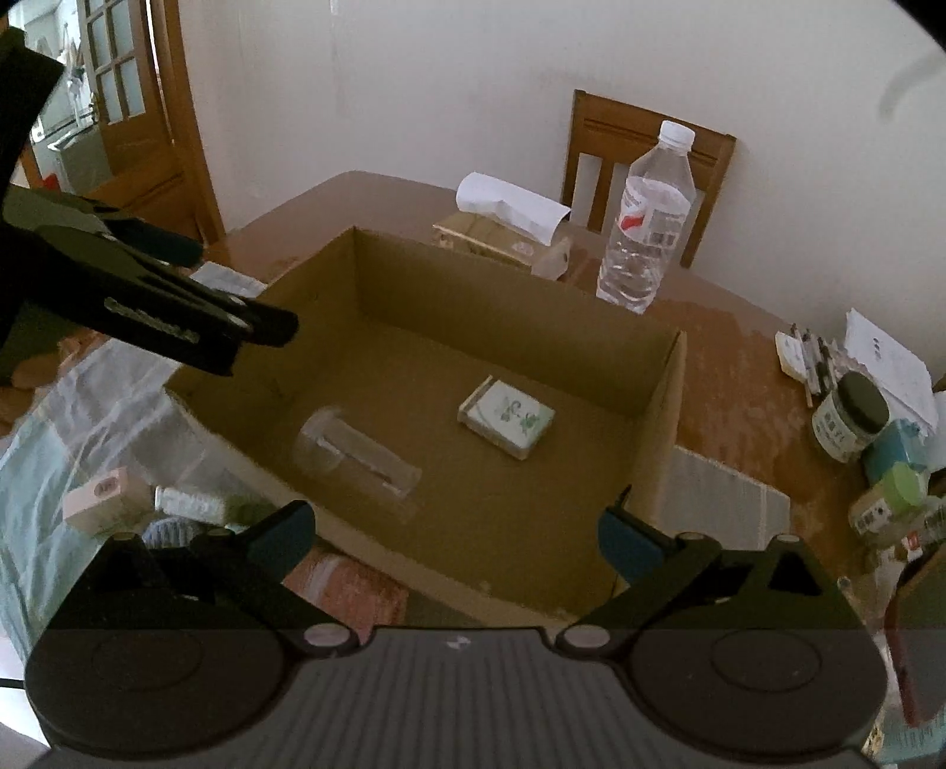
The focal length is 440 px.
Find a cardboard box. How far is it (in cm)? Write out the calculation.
Position in the image: (467, 233)
Edges: (434, 234), (569, 255)
Apparent size = sqrt((569 - 434)^2 + (255 - 234)^2) = 137 px
Actual size: about 15.2 cm
Depth = focal length * actual size / apparent size = 440 * 15.2 / 137 = 48.8 cm
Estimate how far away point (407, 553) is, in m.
0.284
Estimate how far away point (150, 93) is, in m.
1.226
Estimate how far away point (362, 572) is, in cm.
24.5
